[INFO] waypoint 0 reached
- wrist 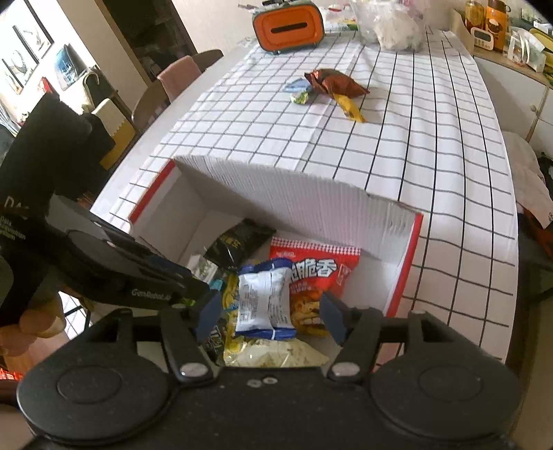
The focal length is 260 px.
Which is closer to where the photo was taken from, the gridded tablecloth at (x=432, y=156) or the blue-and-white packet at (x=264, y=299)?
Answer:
blue-and-white packet
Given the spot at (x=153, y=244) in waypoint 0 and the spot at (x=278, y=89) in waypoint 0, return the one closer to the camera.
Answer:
spot at (x=153, y=244) in waypoint 0
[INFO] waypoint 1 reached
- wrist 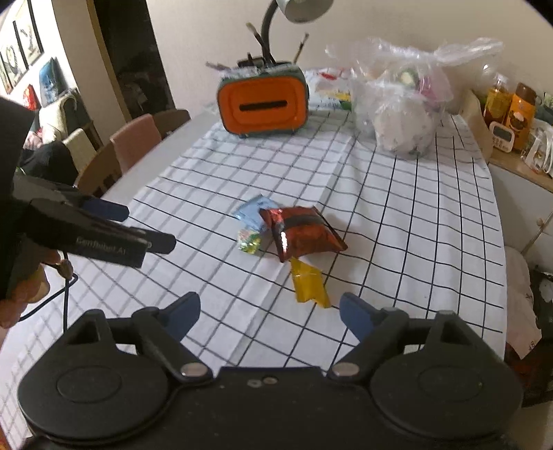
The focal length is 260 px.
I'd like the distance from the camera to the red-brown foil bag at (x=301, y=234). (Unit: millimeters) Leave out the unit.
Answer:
310
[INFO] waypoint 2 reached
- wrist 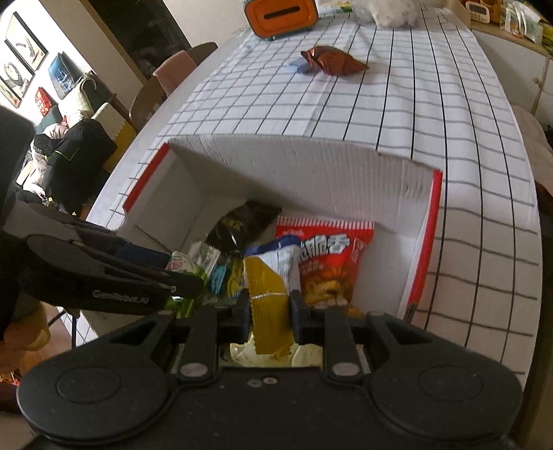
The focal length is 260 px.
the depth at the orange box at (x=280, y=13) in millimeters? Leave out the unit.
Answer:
497
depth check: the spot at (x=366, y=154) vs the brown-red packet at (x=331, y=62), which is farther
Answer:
brown-red packet at (x=331, y=62)
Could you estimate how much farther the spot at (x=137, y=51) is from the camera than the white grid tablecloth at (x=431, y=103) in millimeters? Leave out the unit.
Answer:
2129
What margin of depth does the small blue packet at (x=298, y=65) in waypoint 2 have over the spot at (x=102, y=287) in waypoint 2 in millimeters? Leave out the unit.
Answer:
317
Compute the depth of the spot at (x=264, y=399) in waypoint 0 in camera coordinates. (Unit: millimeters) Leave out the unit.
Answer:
48
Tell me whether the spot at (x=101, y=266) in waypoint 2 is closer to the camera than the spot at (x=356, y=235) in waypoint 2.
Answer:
yes
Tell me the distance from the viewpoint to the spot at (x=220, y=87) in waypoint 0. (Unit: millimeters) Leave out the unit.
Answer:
584
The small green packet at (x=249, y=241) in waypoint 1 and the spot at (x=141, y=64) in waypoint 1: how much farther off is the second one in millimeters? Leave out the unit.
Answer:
2059
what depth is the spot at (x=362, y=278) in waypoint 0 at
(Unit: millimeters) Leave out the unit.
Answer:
266
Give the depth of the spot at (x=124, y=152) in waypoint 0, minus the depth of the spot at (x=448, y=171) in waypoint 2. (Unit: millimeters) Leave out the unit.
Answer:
1489
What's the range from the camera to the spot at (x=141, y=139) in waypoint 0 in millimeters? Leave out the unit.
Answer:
568
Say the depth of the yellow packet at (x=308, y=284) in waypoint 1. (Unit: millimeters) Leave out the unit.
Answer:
285
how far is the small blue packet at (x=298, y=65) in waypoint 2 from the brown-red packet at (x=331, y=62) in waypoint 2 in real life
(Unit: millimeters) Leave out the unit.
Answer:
90
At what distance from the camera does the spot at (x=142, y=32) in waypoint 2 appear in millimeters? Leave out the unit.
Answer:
2177
